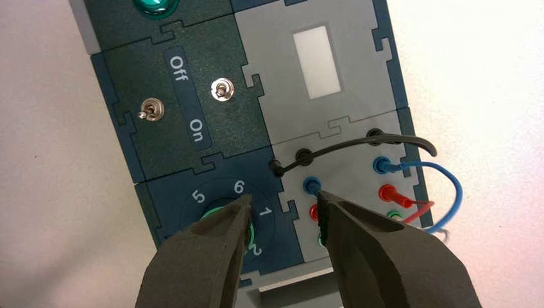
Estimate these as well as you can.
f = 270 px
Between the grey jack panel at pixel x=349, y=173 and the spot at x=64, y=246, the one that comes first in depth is the grey jack panel at pixel x=349, y=173.
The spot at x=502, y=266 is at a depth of 32 cm.
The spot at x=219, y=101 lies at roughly 20 cm from the camera.
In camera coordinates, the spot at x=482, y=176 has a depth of 30 cm.
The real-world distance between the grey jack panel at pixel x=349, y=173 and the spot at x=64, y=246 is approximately 32 cm.
